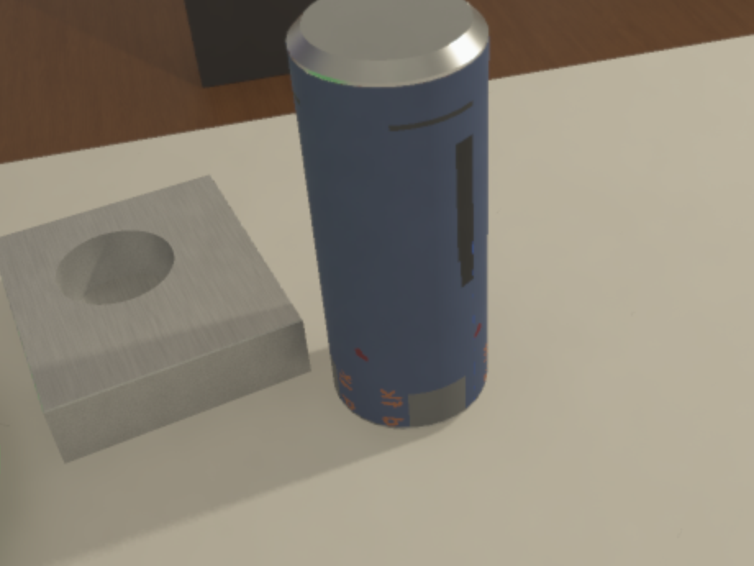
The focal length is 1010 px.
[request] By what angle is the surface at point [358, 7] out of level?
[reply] 0°
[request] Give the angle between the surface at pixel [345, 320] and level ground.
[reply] 90°
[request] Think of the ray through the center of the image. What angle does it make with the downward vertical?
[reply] 50°
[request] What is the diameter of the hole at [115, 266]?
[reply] 4.2 centimetres
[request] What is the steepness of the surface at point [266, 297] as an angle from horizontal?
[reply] 0°
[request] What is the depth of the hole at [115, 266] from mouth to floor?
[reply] 2.1 centimetres
